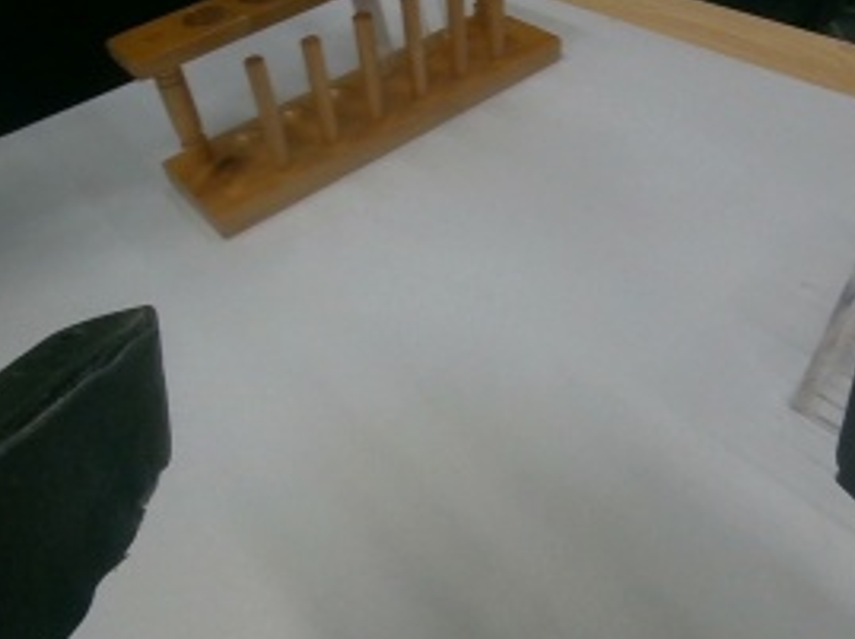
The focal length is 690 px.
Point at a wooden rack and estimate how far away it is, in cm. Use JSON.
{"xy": [246, 170], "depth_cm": 35.8}
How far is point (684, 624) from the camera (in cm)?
20.0
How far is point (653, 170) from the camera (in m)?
0.350
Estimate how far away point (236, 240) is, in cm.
34.4
